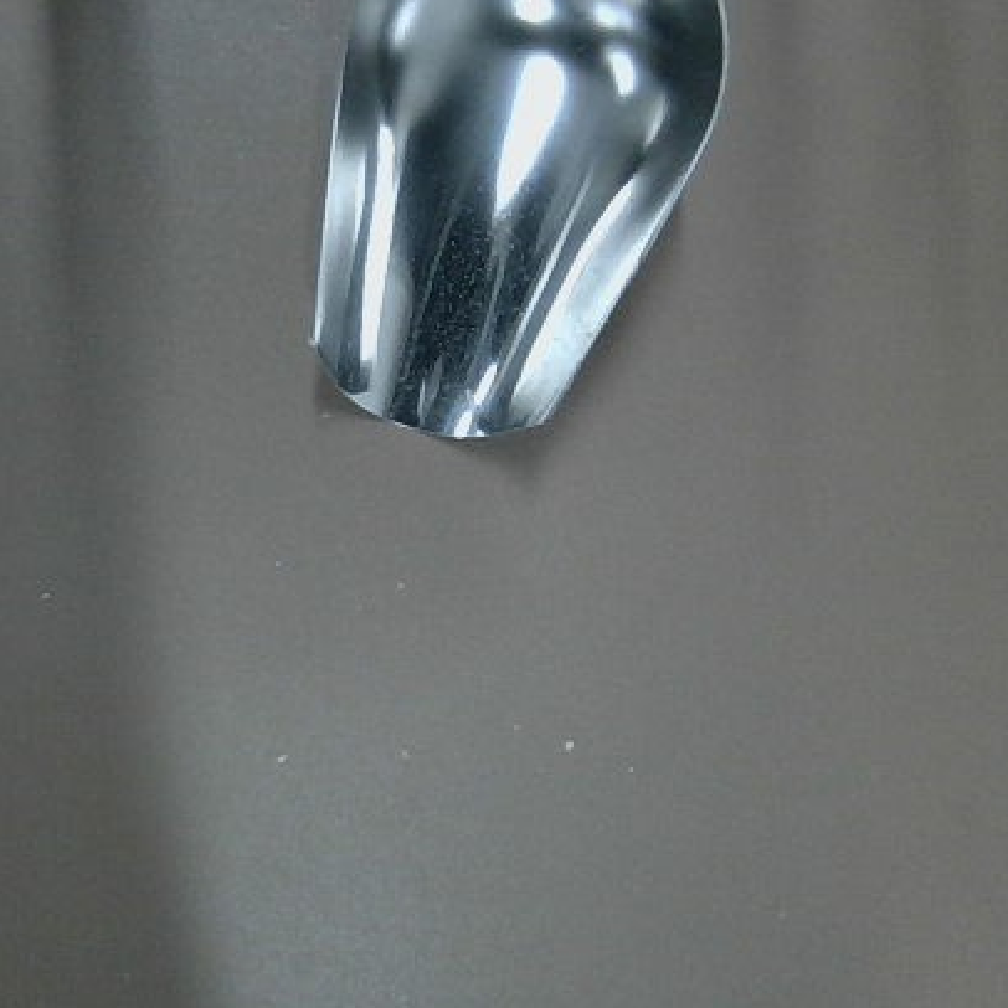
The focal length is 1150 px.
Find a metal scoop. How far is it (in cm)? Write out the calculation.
Location: (517, 157)
Opposite edges: (334, 128), (685, 182)
Span in pixels = √((685 − 334)² + (182 − 128)²) = 355 px
True span ≈ 9.5 cm
Distance = focal length × true span ÷ span in pixels = 1150 × 9.5 ÷ 355 = 30.8 cm
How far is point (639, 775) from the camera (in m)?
0.335
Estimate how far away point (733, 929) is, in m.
0.338
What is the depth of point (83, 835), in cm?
32.8
